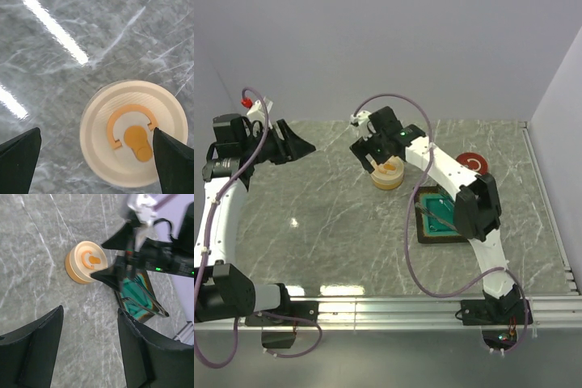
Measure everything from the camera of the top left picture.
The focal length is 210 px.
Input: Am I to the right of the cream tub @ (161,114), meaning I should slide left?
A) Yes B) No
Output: B
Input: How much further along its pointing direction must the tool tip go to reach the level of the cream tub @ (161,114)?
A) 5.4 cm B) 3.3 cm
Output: A
